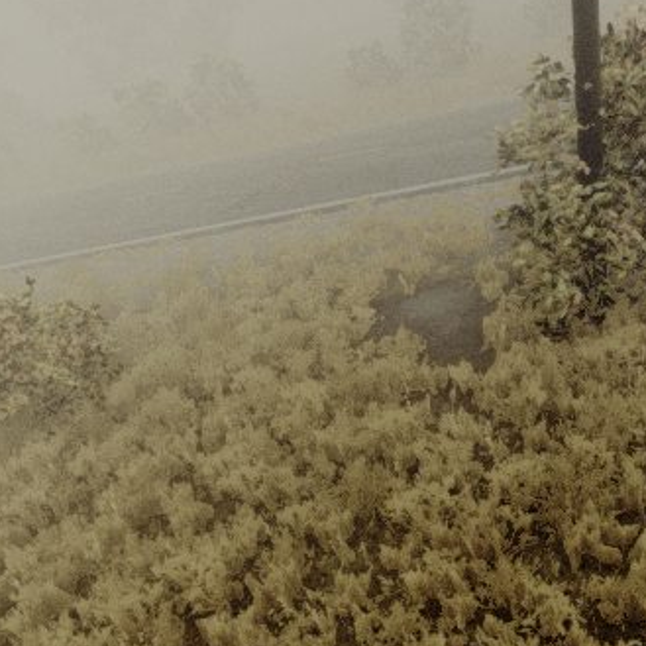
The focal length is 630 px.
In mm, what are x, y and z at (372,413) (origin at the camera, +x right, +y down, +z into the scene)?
(561, 998, 7119)

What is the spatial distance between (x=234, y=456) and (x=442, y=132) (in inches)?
504

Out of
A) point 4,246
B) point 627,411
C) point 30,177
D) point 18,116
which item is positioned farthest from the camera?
point 18,116

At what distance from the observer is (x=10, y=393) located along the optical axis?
320 inches

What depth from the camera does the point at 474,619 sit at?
5.17 m

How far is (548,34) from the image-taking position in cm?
2882

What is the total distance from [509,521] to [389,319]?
433cm

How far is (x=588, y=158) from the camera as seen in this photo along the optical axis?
705 cm

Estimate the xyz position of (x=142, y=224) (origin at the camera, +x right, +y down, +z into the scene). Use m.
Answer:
(-4.54, -2.51, 15.84)

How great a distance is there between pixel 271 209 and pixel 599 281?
349 inches

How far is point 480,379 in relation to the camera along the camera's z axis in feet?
25.8

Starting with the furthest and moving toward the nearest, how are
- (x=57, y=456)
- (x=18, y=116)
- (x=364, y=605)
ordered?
(x=18, y=116) → (x=57, y=456) → (x=364, y=605)

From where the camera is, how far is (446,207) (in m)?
12.6

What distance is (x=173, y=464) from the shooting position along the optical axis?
7.51 m

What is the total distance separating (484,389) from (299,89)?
2869cm

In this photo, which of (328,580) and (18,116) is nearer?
(328,580)

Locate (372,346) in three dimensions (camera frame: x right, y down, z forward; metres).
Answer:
(0.71, 0.32, 9.01)

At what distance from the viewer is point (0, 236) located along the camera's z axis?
17.8 meters

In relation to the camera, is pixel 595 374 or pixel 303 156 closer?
pixel 595 374

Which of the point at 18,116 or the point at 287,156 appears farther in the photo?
the point at 18,116
